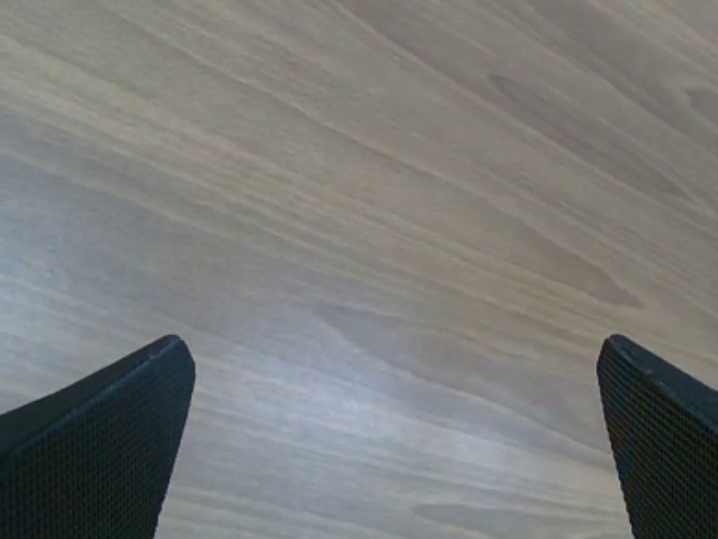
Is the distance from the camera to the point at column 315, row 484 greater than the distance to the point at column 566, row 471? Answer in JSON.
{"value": false}
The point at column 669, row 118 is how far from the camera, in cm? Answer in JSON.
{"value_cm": 43}
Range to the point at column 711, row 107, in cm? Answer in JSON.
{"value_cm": 45}
